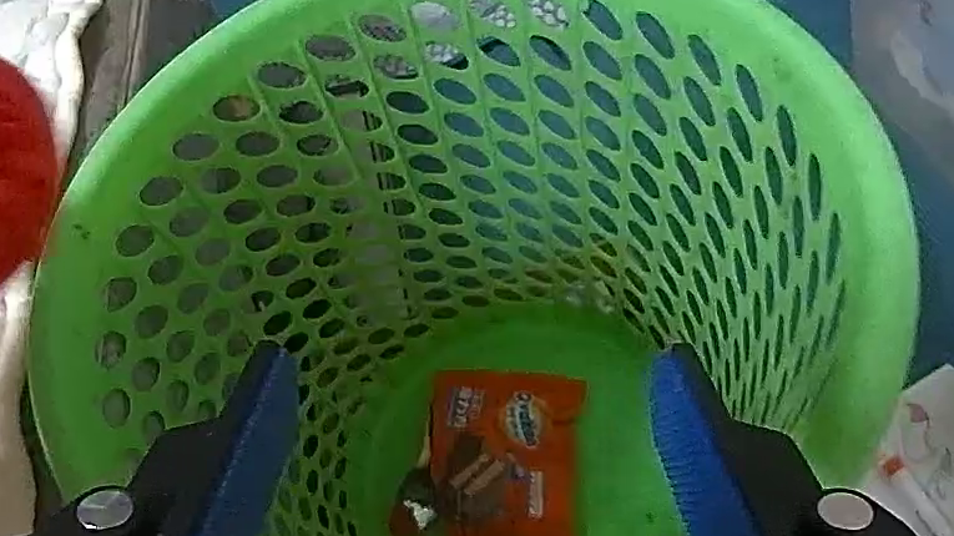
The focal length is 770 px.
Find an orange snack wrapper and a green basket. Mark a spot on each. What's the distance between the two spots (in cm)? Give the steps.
Orange snack wrapper: at (504, 430), depth: about 39.5 cm
Green basket: at (498, 150), depth: about 36.5 cm
Difference across the image: about 14.9 cm
Depth difference = 39.5 - 36.5 = 3.0 cm
Straight-line distance = sqrt(difference across the image^2 + depth difference^2) = sqrt(14.9^2 + 3.0^2) = 15.2 cm
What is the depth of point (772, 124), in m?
0.250
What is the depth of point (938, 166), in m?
0.514
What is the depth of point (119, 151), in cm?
25.9
